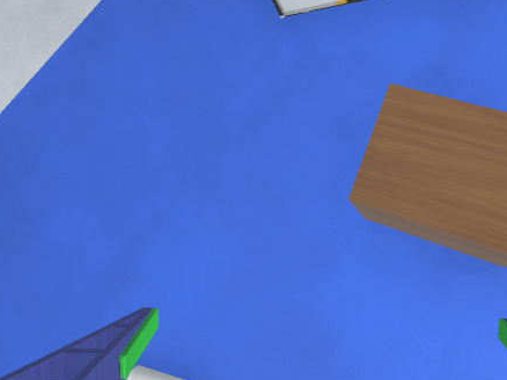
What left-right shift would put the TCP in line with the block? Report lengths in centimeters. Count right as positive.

4

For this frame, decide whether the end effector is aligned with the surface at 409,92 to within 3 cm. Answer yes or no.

No

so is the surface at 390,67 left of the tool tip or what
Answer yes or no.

No

